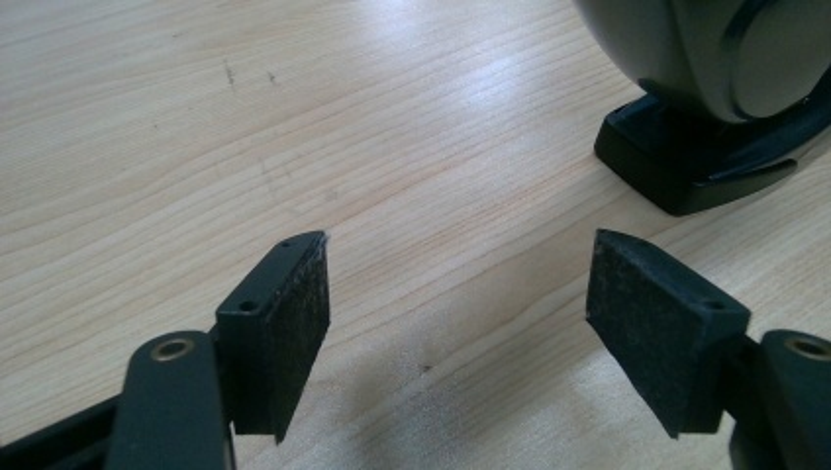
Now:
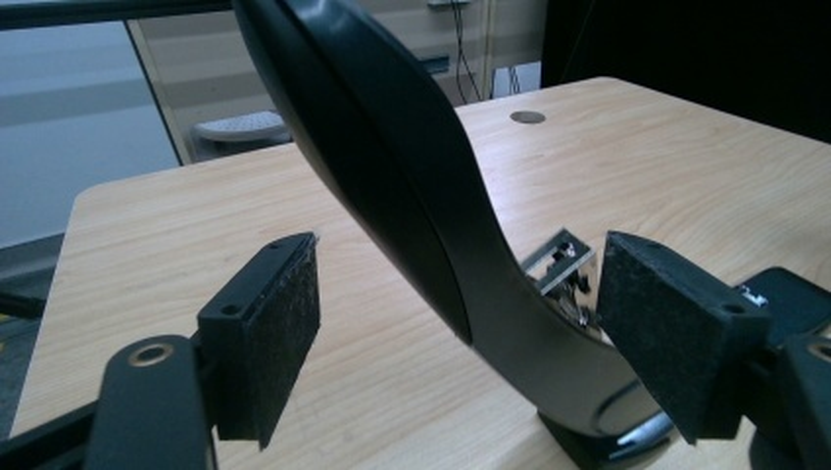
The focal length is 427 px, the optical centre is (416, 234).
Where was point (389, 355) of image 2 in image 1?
[385, 108]
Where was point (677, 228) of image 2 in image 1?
out of view
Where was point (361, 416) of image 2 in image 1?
[350, 172]
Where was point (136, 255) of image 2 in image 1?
[65, 43]
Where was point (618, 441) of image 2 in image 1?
[722, 160]
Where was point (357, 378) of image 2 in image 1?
[344, 135]
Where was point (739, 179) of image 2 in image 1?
out of view
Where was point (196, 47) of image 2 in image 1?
out of view
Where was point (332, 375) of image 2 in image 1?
[310, 134]
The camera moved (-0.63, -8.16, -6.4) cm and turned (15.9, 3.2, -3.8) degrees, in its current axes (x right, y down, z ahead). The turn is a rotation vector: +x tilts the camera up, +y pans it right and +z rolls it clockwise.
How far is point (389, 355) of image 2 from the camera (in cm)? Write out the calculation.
Same point in image 1: (385, 108)
Lens distortion: small
Without the rotation = (385, 108) rotated by (-15.9, -3.2, 3.8) degrees = (367, 227)
Parallax in y = 227 − 355 = -128 px
Pixels from centre = 227 − 234 = -7 px
Depth = (focal length × move down − pixels from centre × move ahead) / parallax = (427 × (-8.16) − (-7) × (-6.4)) / (-128) = (-3484.32 − 44.8) / (-128) = -3529.12 / (-128) = 27.6 cm
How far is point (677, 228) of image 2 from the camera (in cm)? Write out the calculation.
Same point in image 1: out of view, so can't triangulate
Depth ≈ 37.9 cm
